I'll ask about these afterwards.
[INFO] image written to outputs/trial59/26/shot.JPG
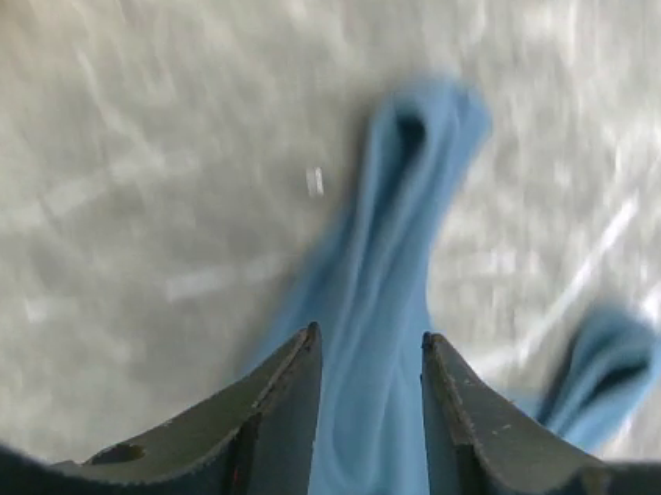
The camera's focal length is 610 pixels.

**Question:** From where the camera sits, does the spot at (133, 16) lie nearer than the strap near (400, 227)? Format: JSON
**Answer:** {"result": true}

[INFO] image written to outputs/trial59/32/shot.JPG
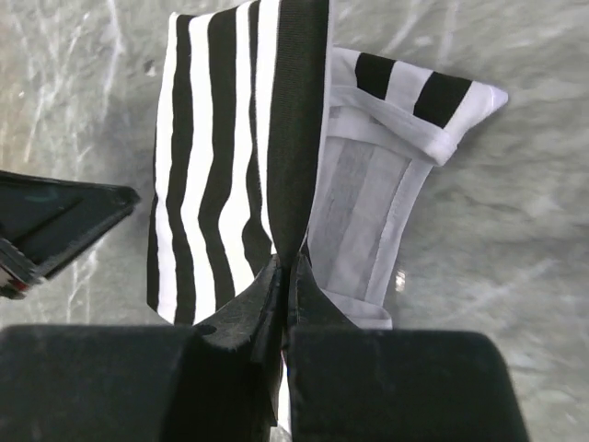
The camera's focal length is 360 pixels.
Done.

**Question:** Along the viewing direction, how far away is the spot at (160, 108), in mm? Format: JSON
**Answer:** {"result_mm": 278}

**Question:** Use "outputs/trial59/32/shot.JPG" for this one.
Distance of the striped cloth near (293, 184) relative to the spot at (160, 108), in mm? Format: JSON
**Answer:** {"result_mm": 194}

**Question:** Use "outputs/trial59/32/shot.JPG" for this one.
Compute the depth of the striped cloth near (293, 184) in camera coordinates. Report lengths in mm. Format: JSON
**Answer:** {"result_mm": 132}

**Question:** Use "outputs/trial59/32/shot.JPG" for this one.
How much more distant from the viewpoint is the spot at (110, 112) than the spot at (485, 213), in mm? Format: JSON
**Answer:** {"result_mm": 110}

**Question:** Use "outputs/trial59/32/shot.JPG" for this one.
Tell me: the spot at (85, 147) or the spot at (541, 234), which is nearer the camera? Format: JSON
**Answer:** {"result": "spot at (541, 234)"}

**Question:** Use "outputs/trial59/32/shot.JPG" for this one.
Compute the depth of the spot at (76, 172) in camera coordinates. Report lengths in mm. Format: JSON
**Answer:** {"result_mm": 336}

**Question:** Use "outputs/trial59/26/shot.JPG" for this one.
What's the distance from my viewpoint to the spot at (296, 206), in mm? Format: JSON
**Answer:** {"result_mm": 231}

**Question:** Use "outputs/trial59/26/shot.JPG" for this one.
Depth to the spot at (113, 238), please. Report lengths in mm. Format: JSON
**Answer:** {"result_mm": 212}

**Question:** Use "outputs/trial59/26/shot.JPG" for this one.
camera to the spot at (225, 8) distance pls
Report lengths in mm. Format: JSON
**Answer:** {"result_mm": 202}

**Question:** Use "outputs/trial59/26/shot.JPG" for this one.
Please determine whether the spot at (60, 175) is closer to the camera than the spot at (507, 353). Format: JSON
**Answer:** {"result": true}

